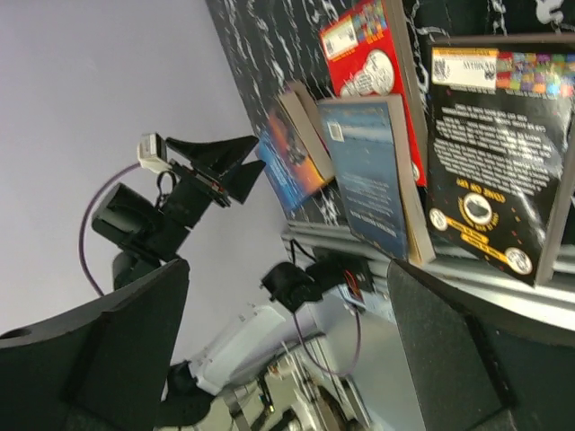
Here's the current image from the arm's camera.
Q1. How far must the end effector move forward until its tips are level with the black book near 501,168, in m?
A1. 0.136

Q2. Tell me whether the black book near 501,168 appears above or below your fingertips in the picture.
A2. above

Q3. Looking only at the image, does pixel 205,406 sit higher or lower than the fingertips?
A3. lower

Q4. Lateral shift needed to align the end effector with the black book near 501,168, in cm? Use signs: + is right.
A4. 17.7

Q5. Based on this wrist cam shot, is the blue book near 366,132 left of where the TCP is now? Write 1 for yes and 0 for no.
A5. 0

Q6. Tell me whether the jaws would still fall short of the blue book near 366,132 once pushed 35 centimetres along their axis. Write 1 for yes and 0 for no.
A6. 0

